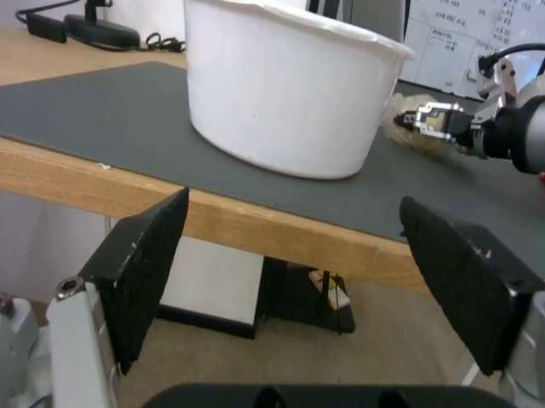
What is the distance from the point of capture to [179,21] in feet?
2.48

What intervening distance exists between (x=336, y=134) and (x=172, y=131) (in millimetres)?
153

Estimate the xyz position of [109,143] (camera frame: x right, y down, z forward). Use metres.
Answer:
(-0.128, -0.036, 0.217)

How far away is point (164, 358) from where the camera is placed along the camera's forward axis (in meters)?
1.01

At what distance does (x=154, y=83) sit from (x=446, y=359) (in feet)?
4.90

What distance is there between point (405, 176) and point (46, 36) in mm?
602

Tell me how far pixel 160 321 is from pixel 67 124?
1.01 meters

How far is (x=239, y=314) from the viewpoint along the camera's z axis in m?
1.12

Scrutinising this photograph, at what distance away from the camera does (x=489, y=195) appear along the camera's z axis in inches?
13.35

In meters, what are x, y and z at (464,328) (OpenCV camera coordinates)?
(0.061, 0.030, 0.087)

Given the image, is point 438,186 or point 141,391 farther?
point 141,391

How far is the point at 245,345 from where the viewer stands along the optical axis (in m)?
1.12

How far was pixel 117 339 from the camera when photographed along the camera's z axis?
0.269 feet

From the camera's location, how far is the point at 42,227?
932 millimetres

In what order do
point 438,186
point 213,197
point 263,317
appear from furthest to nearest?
1. point 263,317
2. point 438,186
3. point 213,197

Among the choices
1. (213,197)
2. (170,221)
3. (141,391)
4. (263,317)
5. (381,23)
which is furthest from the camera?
(381,23)

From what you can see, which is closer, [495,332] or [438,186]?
[495,332]

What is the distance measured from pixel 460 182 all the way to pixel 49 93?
0.47m

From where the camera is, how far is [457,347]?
135.3cm

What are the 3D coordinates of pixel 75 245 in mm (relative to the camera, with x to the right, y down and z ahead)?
(-691, 110, 959)

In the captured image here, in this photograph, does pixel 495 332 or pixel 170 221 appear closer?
pixel 495 332

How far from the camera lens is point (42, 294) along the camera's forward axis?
3.336 feet

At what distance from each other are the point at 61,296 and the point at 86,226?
1.04 metres
